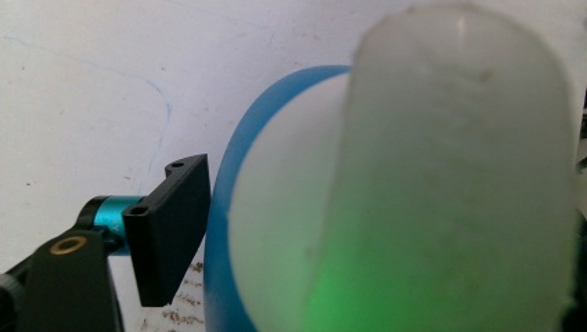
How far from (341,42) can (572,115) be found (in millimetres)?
187

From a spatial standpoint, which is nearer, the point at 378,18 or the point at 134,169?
the point at 134,169

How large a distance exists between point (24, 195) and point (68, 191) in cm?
3.1

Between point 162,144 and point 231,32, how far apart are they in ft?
0.344

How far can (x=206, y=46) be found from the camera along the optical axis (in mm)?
239

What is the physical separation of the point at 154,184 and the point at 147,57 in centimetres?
10.3

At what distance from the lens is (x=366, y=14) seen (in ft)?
0.805

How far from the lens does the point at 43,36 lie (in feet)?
0.784

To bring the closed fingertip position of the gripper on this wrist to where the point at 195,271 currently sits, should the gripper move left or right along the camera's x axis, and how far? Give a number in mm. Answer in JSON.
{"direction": "left", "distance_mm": 77}

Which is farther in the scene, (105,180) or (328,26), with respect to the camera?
(328,26)

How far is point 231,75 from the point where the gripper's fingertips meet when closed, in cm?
15.5

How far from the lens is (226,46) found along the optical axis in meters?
0.239

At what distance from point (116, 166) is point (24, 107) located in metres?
0.088

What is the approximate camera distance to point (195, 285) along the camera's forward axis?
0.204 m

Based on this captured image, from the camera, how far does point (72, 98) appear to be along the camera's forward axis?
229 mm

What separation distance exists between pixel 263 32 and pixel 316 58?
1.89 inches

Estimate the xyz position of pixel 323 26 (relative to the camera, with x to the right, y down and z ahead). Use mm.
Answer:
(24, -113, 243)

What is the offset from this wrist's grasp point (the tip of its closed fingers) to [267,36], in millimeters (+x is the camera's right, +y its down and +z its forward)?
(-30, -112, 127)

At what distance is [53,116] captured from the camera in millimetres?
226

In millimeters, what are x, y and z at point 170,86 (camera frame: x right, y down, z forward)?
(-95, -62, 232)

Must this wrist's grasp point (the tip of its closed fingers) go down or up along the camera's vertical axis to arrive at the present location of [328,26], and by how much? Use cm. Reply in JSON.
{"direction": "up", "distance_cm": 12.0}

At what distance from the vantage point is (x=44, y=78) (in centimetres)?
23.2

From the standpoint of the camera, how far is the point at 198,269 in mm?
206

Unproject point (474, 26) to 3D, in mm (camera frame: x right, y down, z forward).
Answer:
(146, -113, 242)
